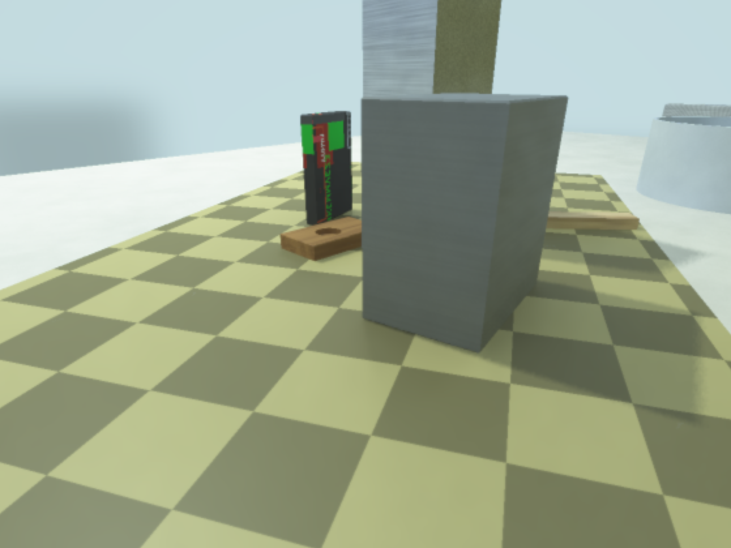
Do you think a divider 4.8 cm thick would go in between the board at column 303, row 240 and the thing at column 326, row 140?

No.

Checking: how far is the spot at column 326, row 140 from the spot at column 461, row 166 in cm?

20.5

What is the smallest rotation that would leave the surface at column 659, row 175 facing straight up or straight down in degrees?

89

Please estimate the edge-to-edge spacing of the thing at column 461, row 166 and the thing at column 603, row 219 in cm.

10.8

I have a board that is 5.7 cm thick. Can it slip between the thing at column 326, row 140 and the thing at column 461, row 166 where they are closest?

Yes.

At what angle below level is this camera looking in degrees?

22

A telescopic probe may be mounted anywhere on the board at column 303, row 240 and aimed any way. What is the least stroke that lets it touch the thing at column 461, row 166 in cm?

5.8

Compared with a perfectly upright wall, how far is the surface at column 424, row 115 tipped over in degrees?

0

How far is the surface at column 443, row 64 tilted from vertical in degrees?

0

